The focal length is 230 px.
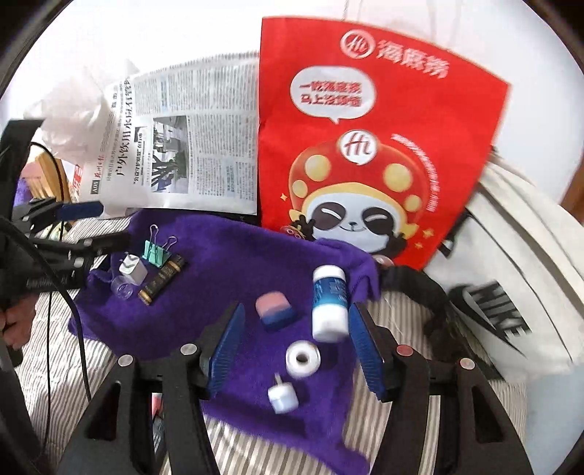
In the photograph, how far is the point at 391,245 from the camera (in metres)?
0.249

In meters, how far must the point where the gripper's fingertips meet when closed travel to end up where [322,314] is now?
0.079

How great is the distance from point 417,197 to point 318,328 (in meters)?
0.158

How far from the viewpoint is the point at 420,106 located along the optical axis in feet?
0.463

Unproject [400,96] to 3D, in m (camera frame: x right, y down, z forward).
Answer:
(0.087, -0.127, 0.142)

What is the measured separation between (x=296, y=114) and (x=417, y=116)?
10.9 cm

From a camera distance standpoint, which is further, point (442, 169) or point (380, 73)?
point (442, 169)

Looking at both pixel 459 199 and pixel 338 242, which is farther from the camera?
pixel 338 242

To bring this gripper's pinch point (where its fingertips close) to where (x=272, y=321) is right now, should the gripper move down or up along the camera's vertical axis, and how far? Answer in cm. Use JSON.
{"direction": "down", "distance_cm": 3.5}

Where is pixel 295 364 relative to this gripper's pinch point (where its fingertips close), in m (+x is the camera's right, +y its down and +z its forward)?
(-0.002, 0.061, 0.042)

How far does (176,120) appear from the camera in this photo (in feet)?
0.686

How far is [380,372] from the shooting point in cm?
6.7

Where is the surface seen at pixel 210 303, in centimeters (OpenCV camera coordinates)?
(-9.6, 6.2, 23.4)

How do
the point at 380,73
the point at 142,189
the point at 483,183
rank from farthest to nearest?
the point at 142,189, the point at 483,183, the point at 380,73

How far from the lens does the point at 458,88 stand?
115 mm

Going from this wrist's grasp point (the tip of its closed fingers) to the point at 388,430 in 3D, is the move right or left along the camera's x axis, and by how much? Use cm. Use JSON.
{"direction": "right", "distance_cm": 2.4}

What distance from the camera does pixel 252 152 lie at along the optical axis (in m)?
0.223

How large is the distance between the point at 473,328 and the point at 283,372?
0.231 metres

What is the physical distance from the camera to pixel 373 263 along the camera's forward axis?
0.775 feet

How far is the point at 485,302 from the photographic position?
0.600 ft

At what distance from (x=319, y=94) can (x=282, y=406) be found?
0.875ft

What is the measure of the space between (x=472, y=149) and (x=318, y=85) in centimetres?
15.2

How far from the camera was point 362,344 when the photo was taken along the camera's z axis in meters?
0.089

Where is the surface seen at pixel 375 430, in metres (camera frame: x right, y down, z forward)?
(0.075, 0.174, 0.154)

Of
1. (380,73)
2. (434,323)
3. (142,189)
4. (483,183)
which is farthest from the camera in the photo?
(142,189)

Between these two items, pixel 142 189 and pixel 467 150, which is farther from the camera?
pixel 142 189

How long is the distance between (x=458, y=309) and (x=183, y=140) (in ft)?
1.300
